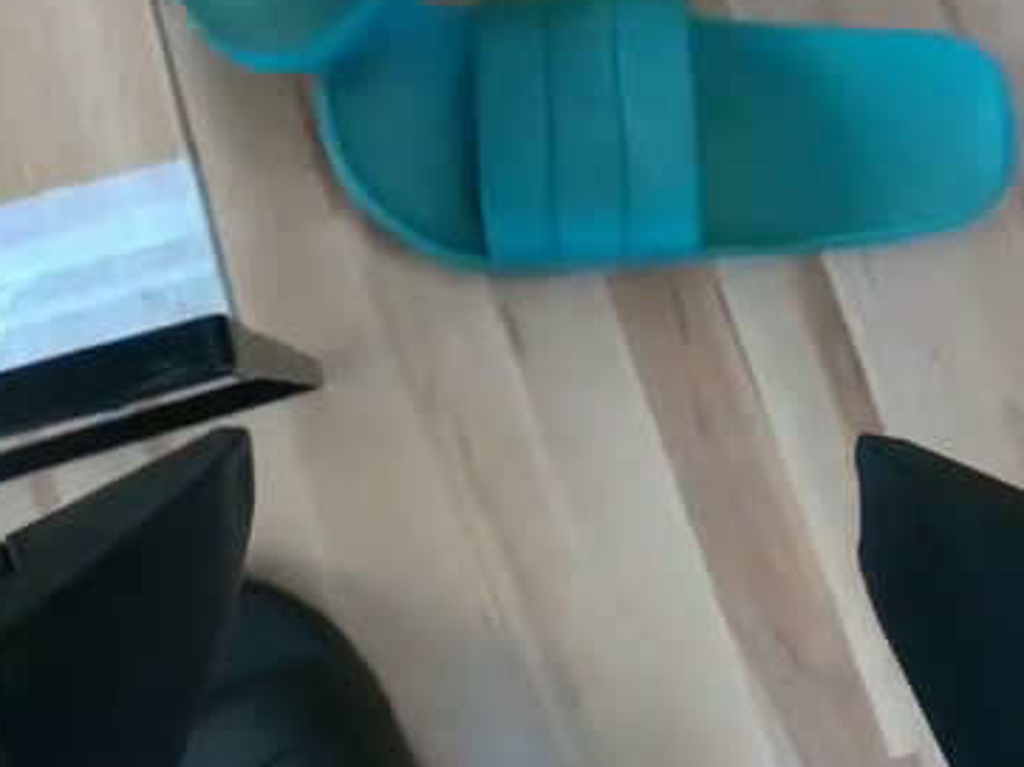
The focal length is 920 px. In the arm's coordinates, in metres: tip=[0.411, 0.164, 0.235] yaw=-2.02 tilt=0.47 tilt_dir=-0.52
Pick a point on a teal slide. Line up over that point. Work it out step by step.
Teal slide: pixel (572, 128)
Going straight down, the gripper lands at: (493, 447)
Error right in the picture ≈ 0.025 m
Error up in the picture ≈ 0.109 m
Picture right, in the arm's axes = (cos(yaw), sin(yaw)) = (cos(-2.02), sin(-2.02)) = (-0.434, -0.901)
Picture up, in the arm's axes = (-sin(yaw), cos(yaw)) = (0.901, -0.434)
Move = error right * picture right + error up * picture up = 0.025 * (-0.434, -0.901) + 0.109 * (0.901, -0.434) = (0.087, -0.070) m
Target = tip + move = (0.411, 0.164) + (0.087, -0.070) = (0.498, 0.094) m
Length of the move = sqrt(0.087^2 + (-0.070)^2) = 0.112 m
Lined up to begin with (within 0.02 m)? 0.112 >= 0.02, so no
